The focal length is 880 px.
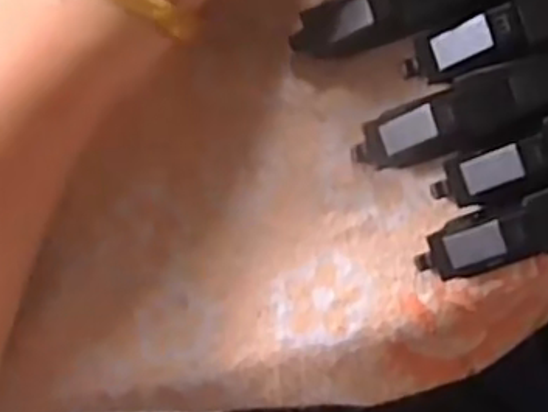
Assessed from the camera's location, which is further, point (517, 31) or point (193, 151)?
point (193, 151)

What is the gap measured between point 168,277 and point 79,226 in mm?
36

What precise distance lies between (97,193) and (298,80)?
0.264 feet

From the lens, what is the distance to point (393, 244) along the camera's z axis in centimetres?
29.0

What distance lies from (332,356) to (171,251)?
6.6cm

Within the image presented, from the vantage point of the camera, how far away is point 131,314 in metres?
0.31

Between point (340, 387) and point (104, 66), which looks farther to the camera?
point (340, 387)

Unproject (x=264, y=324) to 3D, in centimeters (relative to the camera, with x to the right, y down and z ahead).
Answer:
(-0.3, 4.0, 29.7)

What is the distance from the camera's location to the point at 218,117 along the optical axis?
0.30m

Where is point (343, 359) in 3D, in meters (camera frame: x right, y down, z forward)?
(0.024, 0.052, 0.296)

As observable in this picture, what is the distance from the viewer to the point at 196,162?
0.999 ft

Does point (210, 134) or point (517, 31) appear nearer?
point (517, 31)

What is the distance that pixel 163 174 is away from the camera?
30.7 cm

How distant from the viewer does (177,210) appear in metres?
0.31

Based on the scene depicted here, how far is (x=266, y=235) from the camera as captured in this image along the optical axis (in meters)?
0.30

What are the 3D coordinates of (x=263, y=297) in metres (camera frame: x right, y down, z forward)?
(-0.004, 0.031, 0.297)

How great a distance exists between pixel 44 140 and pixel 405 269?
0.12m

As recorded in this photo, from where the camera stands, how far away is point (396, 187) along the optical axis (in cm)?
28.9

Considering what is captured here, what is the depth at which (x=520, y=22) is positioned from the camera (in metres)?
0.26

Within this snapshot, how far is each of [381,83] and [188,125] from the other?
6.9 cm

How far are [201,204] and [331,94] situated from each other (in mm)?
58
